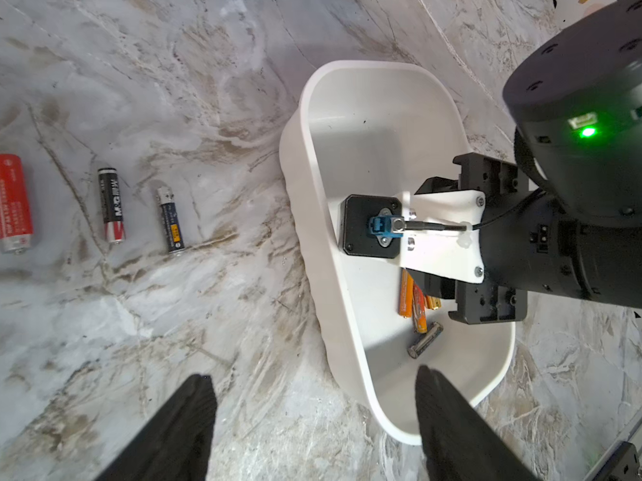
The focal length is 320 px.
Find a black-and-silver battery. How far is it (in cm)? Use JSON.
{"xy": [166, 199], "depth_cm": 20.6}
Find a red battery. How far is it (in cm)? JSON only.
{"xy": [6, 169], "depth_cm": 16.7}
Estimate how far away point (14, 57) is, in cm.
18.7
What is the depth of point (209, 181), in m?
0.231
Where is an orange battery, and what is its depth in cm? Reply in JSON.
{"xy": [419, 319], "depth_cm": 29.3}
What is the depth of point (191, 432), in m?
0.078
